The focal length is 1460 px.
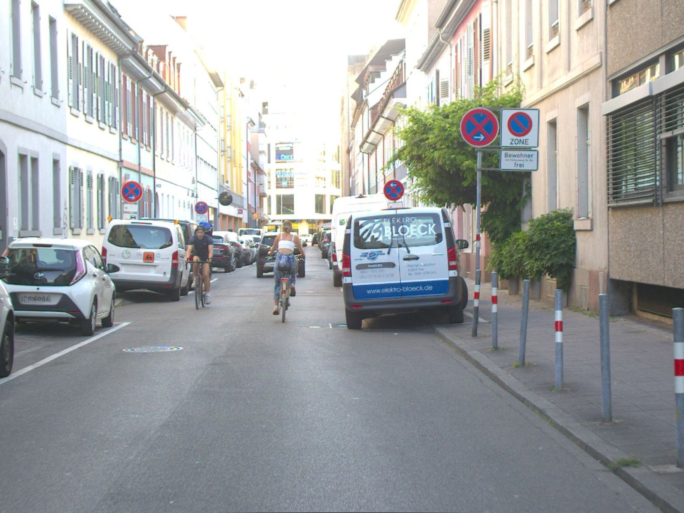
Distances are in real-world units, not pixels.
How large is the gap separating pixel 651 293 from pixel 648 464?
13520mm

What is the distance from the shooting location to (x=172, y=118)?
2617 inches

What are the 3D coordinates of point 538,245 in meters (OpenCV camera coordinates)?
(3.50, -0.20, 26.14)

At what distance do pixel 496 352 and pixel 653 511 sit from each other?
31.8ft

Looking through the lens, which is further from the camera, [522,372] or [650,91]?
[650,91]

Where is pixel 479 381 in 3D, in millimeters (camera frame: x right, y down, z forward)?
(1378, 1239, 14687)

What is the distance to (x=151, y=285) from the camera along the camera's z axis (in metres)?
35.5

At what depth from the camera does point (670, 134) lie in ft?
62.7

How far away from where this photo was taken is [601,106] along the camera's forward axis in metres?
25.0

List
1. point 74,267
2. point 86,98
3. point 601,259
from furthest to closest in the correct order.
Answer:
1. point 86,98
2. point 601,259
3. point 74,267

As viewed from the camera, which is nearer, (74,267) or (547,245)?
(74,267)

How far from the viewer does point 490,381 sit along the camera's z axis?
48.9 ft

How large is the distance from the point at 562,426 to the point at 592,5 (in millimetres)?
15319

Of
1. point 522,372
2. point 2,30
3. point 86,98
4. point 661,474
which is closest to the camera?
point 661,474

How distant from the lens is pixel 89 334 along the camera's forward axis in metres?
21.6

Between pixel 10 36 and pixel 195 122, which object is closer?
pixel 10 36

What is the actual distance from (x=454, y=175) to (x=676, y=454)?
22603 millimetres

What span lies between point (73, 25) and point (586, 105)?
64.0 feet

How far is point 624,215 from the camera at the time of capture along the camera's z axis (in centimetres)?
2248

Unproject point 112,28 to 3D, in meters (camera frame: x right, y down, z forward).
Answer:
(-7.35, -7.24, 46.76)

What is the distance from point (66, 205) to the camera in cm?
3898

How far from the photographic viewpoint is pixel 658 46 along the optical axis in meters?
20.1

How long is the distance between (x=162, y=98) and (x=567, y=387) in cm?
5092
